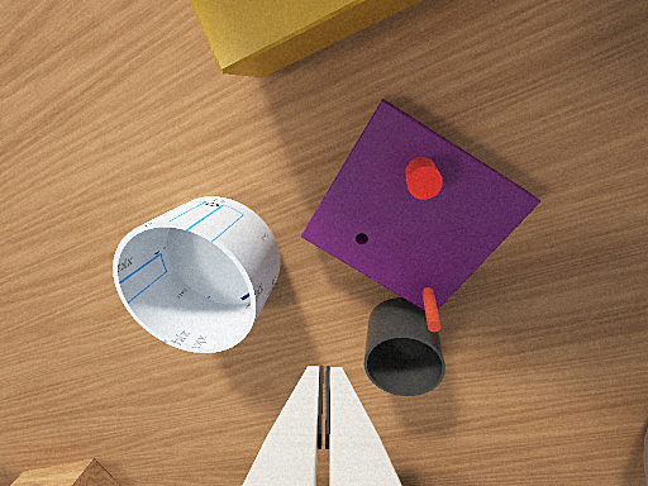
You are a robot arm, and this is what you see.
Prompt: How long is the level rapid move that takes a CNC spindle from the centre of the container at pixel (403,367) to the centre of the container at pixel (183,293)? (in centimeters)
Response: 9.0

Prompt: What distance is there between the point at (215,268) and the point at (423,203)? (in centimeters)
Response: 9.8

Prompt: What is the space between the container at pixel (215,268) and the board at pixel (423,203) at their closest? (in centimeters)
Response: 1.7

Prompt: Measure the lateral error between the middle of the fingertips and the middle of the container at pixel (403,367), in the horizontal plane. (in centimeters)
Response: 3.2

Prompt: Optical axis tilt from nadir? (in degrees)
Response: 26

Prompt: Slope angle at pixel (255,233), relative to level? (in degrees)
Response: 88

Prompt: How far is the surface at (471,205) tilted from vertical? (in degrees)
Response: 90

